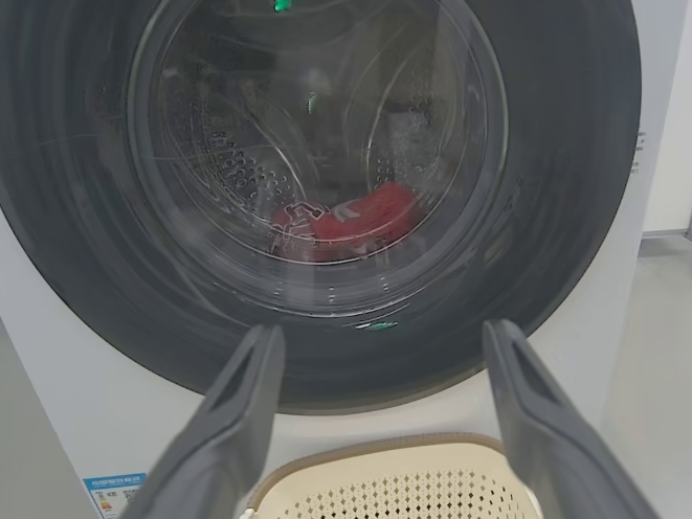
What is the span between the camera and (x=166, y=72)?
0.385m

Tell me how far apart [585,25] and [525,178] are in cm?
11.8

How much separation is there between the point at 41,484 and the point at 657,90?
0.842 m

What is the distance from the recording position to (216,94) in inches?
16.88

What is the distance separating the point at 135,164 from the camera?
1.320ft

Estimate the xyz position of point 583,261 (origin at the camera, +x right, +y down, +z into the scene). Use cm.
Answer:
(19.4, 0.3, 41.3)

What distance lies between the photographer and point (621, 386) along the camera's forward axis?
78.5 cm

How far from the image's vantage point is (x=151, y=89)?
38.3cm

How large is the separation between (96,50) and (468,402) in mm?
449

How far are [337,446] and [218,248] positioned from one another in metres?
0.241

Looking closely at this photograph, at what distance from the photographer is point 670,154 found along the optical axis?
104.4 cm

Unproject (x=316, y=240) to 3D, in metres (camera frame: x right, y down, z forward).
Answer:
(-0.031, -0.017, 0.520)

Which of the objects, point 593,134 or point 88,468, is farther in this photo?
point 88,468

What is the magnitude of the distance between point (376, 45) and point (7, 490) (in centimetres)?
72.5

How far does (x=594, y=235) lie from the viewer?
1.321ft

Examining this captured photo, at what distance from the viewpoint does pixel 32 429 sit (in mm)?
792

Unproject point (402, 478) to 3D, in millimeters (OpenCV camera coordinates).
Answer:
(59, 233, 542)

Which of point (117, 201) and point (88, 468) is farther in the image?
point (88, 468)

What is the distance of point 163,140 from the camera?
41.0cm

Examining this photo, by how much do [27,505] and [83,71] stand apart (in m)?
0.588
